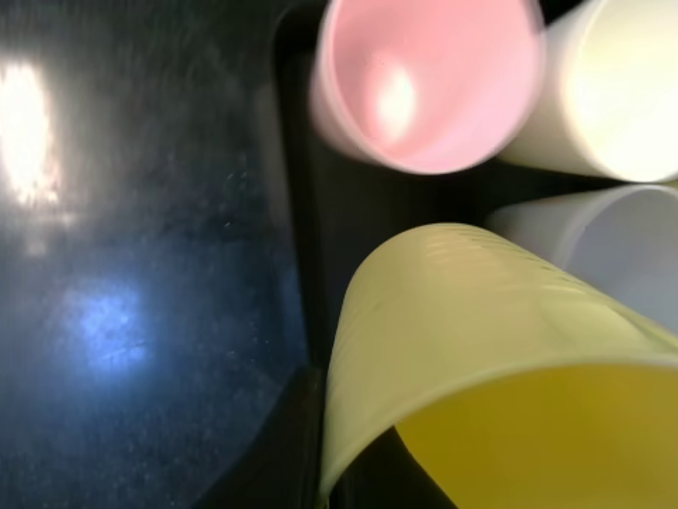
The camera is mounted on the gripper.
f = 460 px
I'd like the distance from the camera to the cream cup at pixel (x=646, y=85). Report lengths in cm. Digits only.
20.1
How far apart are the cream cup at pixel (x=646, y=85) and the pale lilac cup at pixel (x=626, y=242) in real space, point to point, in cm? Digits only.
6.6
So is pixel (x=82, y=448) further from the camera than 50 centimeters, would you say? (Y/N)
N
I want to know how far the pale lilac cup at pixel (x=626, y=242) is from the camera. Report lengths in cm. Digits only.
21.0
